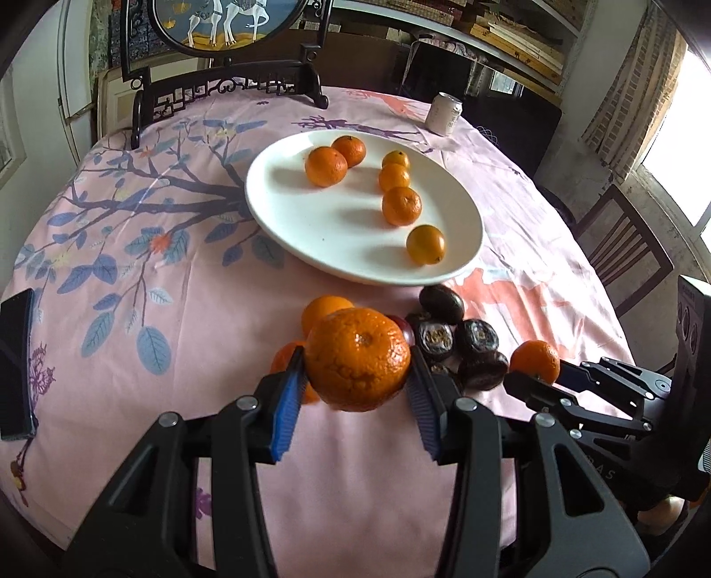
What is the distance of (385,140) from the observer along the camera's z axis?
0.346 metres

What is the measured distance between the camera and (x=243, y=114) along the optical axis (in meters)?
0.397

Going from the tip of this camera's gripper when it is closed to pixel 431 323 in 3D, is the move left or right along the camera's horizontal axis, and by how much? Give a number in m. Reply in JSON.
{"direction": "right", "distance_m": 0.058}

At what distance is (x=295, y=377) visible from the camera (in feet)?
0.314

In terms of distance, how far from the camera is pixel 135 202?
0.236m

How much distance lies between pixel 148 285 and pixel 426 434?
0.231 m

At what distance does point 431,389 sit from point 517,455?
0.133ft

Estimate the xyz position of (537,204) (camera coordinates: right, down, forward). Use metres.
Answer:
(0.332, -0.142, 0.407)

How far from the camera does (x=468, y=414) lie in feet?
0.234

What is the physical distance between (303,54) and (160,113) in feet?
1.013

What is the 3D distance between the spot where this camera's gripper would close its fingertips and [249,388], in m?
0.085

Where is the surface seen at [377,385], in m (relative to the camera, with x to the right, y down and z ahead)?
(0.008, 0.039, 0.099)

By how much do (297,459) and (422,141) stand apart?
50.8 cm

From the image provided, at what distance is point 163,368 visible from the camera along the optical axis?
152 millimetres

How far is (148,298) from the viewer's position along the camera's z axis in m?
0.178

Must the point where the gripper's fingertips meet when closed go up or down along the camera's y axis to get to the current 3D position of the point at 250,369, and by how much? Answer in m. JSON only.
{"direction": "down", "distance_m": 0.025}

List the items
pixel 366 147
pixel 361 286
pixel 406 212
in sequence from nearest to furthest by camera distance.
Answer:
pixel 361 286 < pixel 406 212 < pixel 366 147

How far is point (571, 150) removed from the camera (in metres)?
1.083

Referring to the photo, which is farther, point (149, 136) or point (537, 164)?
point (537, 164)

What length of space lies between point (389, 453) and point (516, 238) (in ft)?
1.043

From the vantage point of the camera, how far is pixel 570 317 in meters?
0.262

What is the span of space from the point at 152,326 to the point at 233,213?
13.8cm

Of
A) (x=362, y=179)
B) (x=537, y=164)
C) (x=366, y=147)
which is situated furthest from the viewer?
(x=537, y=164)

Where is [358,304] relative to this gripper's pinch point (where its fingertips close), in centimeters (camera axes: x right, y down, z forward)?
(0.3, -1.7, 8.9)

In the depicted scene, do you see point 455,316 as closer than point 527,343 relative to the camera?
No

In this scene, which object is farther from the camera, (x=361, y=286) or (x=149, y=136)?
(x=149, y=136)

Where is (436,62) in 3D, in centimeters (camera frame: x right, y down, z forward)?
(77.7, -210.7, 191.2)
